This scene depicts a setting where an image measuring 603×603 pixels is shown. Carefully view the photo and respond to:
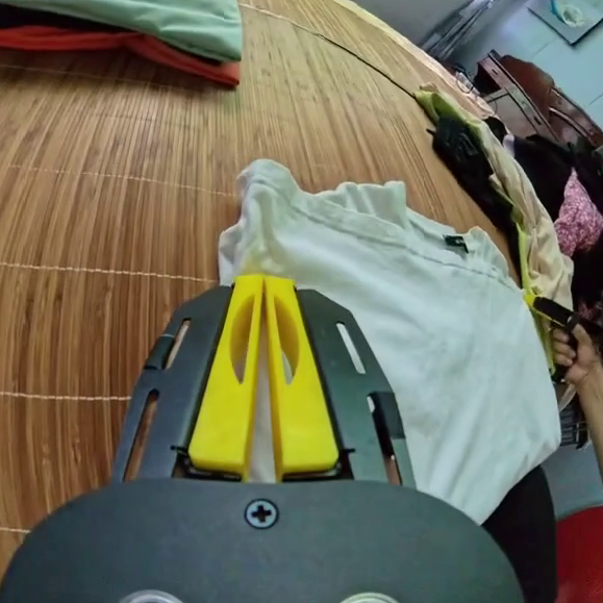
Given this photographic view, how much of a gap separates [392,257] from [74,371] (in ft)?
0.790

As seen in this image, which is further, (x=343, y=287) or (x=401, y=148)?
(x=401, y=148)

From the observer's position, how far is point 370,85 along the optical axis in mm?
426

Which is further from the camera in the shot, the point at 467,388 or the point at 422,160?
the point at 422,160

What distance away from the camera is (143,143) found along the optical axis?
16.5 cm

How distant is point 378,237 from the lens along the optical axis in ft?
0.806

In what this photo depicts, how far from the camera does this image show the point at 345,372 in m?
0.085

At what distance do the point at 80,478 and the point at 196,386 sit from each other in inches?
3.67

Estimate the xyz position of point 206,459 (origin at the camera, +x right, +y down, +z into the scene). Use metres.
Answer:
(-0.021, 0.037, 0.060)

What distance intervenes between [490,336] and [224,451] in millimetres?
380

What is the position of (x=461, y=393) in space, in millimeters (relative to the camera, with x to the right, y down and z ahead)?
(158, 89, 260)

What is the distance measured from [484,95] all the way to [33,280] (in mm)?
2282

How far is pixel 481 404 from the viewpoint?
282 millimetres

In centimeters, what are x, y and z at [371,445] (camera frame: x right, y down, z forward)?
(1.8, 3.5, 6.8)

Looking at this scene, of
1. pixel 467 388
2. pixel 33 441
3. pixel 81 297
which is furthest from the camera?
pixel 467 388

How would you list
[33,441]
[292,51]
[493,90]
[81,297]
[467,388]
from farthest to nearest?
[493,90]
[292,51]
[467,388]
[81,297]
[33,441]

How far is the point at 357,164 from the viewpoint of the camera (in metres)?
0.297

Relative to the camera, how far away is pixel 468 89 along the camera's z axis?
52.57 inches

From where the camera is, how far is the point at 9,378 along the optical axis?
0.088 metres

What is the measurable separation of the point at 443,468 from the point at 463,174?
505 millimetres

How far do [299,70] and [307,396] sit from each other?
1.317ft

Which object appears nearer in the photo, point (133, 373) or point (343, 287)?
point (133, 373)

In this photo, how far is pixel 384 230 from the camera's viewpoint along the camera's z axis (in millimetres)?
253
